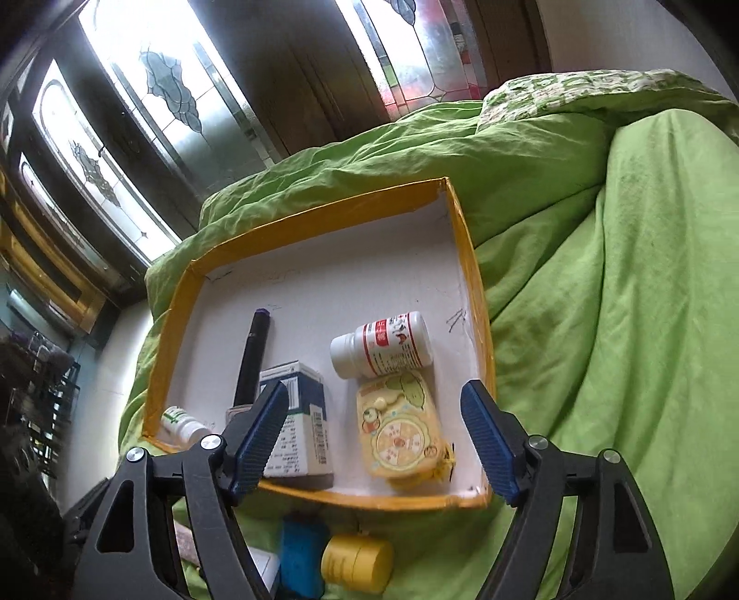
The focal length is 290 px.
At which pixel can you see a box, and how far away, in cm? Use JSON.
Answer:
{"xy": [299, 416], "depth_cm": 16.2}

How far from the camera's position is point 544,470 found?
0.190ft

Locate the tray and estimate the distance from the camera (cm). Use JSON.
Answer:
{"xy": [323, 217], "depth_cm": 25.0}

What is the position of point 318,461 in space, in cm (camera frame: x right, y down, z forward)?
(-3.3, 9.2, 15.7)

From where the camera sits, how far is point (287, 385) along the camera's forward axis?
17.6 cm

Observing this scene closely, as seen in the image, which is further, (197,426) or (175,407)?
(175,407)

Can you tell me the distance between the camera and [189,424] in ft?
0.651

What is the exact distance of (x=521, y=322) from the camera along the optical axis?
6.68 inches

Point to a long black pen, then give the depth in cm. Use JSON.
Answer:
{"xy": [254, 356], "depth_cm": 22.8}

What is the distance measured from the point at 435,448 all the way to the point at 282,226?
0.772ft

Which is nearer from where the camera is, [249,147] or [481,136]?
[481,136]

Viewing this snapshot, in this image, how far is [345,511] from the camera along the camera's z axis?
0.494ft

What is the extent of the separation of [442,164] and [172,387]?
1.146 feet

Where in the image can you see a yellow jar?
(355,567)

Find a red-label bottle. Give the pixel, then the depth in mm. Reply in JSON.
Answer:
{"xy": [383, 344], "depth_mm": 165}

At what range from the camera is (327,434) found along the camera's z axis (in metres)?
0.182

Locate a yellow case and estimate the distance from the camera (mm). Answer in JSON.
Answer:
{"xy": [400, 433], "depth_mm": 148}

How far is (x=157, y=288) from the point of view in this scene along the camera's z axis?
338mm

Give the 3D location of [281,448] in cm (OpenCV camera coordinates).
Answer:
(-5.5, 8.3, 15.5)

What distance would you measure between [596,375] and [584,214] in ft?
0.469

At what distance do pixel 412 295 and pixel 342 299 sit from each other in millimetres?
59

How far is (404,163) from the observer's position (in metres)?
0.228

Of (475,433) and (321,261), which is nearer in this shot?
(475,433)
